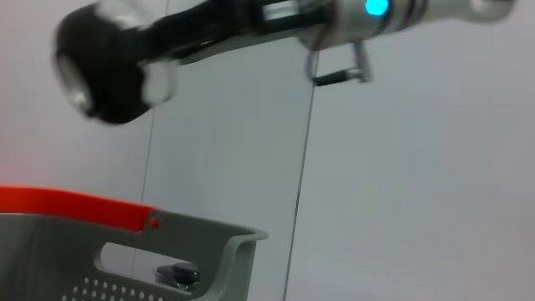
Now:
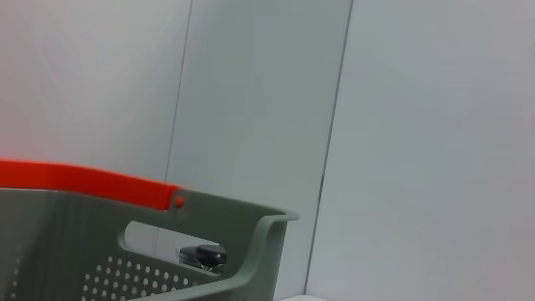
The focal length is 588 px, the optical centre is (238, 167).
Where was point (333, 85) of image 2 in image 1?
[306, 103]
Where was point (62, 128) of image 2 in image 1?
[38, 152]
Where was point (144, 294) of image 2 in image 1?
out of view
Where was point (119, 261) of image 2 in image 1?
[95, 282]
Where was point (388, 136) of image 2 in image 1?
[360, 152]
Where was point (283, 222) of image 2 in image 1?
[252, 241]
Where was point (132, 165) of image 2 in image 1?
[108, 186]
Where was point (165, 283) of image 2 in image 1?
out of view
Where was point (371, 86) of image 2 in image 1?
[342, 104]
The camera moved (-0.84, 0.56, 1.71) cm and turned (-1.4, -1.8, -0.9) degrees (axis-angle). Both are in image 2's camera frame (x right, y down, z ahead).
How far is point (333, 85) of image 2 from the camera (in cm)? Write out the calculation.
Same point in image 1: (306, 103)
Lens distortion: small
With the camera's turn undone = (306, 103) rotated by (1.4, 1.8, 0.9) degrees = (326, 89)
Shift in x = 326 - 333 = -7 px, too small to triangulate
Depth ≈ 96.6 cm
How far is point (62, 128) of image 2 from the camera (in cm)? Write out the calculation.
Same point in image 1: (38, 152)
Lens distortion: small
With the camera's turn undone = (38, 152) rotated by (1.4, 1.8, 0.9) degrees = (59, 135)
Shift in y = 135 - 128 = 7 px, too small to triangulate
Depth ≈ 54.5 cm
